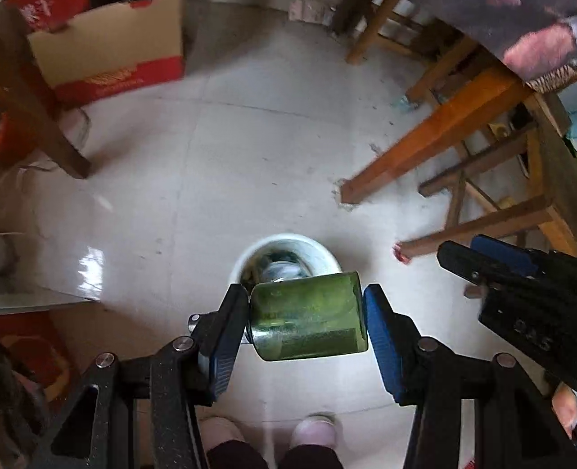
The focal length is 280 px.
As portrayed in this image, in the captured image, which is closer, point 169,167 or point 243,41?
point 169,167

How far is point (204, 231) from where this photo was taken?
548 millimetres

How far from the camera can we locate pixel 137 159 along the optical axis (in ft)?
1.747

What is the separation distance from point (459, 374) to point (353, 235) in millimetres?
585

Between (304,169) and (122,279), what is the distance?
47.0 cm

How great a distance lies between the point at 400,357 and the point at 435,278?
71.3 cm

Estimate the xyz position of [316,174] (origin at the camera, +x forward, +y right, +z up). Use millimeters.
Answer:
(637, 64, 141)

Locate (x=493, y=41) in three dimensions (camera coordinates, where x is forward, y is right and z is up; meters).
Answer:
(0.132, 0.162, 0.153)

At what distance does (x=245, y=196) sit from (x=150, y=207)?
0.682ft

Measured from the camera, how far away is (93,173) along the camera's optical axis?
496mm

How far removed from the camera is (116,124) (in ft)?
1.725

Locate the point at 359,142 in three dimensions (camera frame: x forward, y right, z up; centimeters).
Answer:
(69.0, 18.7, 24.3)

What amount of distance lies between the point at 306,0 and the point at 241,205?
2.498 ft

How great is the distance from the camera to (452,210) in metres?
0.529

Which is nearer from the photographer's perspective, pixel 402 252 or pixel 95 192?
pixel 95 192

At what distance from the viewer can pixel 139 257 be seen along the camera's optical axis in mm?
503

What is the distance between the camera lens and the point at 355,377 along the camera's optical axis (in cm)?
57.2

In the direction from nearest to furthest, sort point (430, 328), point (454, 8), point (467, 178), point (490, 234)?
point (454, 8) → point (490, 234) → point (467, 178) → point (430, 328)

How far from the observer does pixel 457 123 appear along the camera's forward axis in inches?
11.38

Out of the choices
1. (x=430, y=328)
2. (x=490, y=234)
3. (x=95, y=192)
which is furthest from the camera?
(x=430, y=328)

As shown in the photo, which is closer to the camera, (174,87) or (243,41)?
(174,87)

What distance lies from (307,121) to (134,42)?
466 millimetres

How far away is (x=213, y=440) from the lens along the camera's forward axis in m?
0.399
